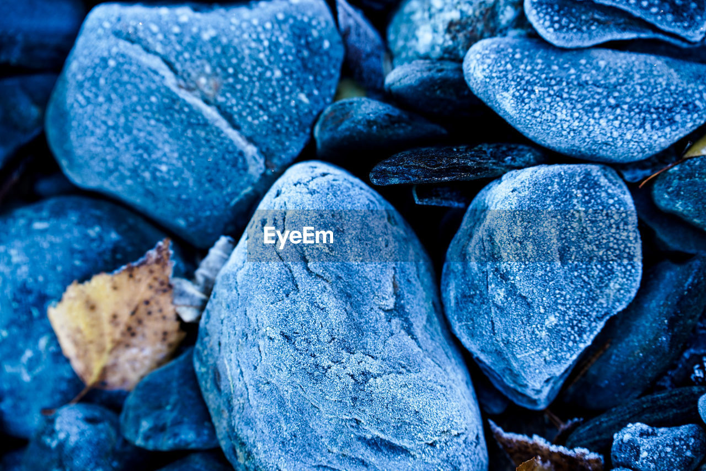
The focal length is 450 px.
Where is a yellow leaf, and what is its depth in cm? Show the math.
Position in the image: (120, 322)
Edge pixels: (76, 373), (171, 261)
Span in the image = √((171 − 76)² + (373 − 261)²) = 147 px
Physical span ≈ 4.5 cm
Depth = focal length × physical span / span in the image = 450 × 4.5 / 147 = 13.8 cm
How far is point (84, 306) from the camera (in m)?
0.137
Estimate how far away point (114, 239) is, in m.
0.144
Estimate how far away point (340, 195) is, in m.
0.115
